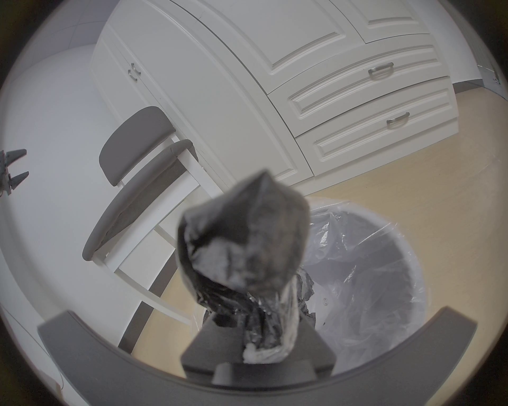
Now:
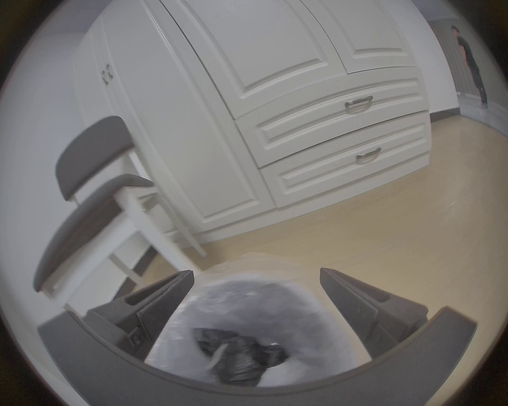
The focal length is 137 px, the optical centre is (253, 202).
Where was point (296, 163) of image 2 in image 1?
[330, 130]
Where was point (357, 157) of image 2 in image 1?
[387, 122]
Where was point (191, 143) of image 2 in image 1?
[229, 121]
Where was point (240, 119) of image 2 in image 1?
[273, 94]
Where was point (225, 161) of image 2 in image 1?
[262, 134]
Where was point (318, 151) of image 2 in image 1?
[350, 117]
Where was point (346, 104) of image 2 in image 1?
[369, 71]
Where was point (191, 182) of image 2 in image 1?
[232, 157]
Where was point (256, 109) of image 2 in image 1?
[286, 83]
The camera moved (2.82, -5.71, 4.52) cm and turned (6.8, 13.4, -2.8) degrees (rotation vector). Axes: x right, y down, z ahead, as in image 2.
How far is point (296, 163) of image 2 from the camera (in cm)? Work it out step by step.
Same point in image 1: (330, 130)
Lens distortion: too large to triangulate
Depth by eye ~ 45.2 cm
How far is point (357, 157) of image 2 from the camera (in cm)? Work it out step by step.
Same point in image 1: (387, 122)
Lens distortion: too large to triangulate
Depth by eye ~ 40.3 cm
